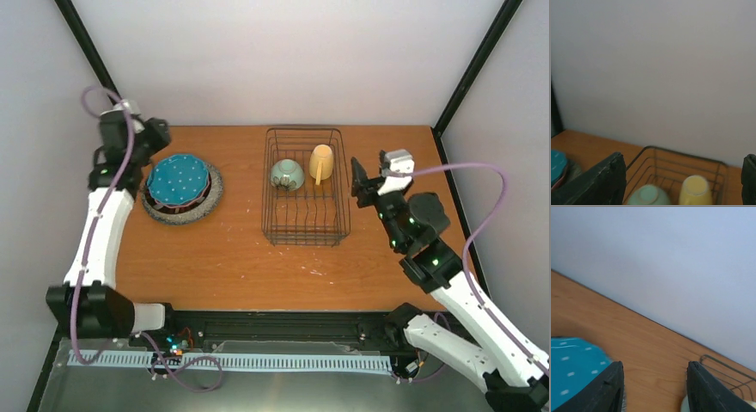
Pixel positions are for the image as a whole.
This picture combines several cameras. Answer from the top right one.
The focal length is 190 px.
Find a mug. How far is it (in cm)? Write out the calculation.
Location: (695, 193)
Edges: (679, 193), (712, 193)
Size in the image = 712 - 679 = 33 px
Real size ≈ 7.2 cm
Depth = focal length * real size / size in the image = 190 * 7.2 / 33 = 41.5 cm
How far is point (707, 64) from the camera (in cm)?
56.9
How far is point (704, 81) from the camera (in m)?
0.590
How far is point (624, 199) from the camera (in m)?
0.525
